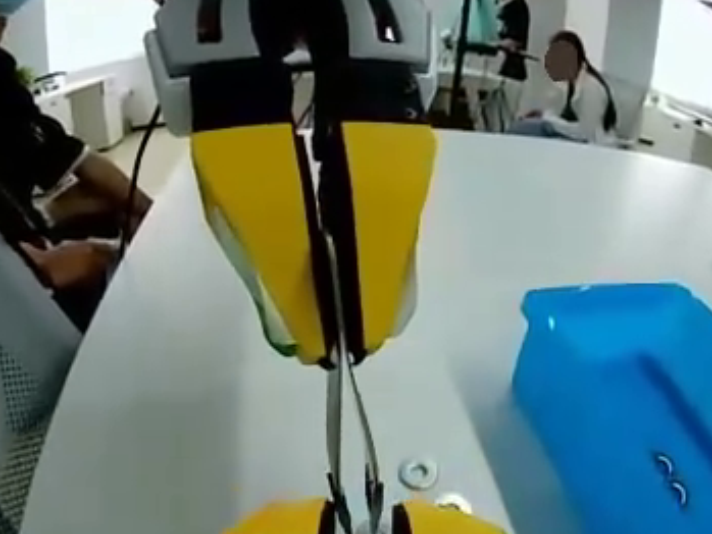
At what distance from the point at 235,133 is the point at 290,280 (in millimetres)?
32

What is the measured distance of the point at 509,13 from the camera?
1817 mm

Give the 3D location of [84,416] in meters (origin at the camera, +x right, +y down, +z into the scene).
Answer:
(-0.136, 0.071, 0.175)

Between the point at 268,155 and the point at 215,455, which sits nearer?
the point at 268,155

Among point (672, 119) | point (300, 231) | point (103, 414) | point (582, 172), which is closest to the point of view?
point (300, 231)

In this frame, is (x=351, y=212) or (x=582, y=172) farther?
(x=582, y=172)

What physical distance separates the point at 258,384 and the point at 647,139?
358.7cm

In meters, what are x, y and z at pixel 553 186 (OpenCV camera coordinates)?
(0.242, -0.104, 0.487)

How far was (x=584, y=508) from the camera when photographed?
0.14 m

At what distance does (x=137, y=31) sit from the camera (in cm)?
343.4

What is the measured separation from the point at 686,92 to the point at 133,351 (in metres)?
5.66

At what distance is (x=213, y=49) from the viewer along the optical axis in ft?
0.29

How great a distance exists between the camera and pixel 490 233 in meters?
0.36

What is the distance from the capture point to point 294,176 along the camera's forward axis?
8.0cm

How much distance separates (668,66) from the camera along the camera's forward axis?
11.492ft

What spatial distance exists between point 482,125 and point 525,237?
207.5 cm

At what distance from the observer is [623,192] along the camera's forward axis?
1.653 feet

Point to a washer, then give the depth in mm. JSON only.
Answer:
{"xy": [421, 471], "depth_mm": 162}
